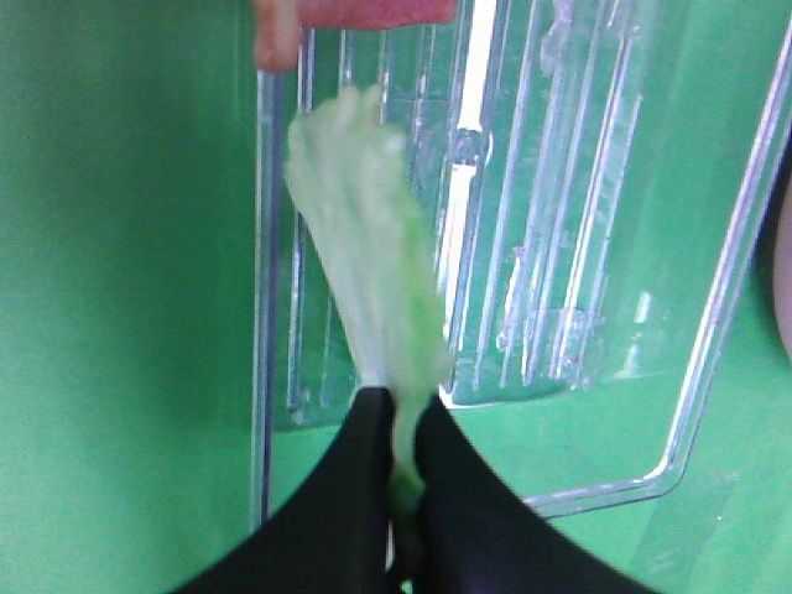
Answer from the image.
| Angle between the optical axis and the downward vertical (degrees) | 31 |
